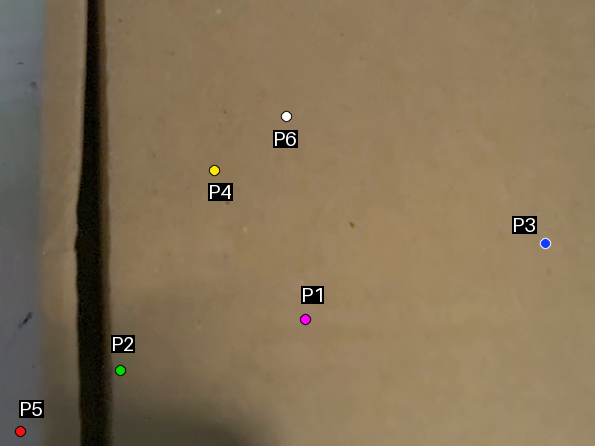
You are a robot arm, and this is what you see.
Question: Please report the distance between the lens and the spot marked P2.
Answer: ~11.4 centimetres

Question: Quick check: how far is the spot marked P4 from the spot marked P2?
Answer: ~4.3 centimetres

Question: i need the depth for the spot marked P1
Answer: ~12.7 centimetres

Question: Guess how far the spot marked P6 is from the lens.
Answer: ~13.7 centimetres

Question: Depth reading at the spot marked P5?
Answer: ~13.5 centimetres

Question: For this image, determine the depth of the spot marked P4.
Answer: ~12.9 centimetres

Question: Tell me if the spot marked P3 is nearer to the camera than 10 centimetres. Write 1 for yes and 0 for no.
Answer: 0

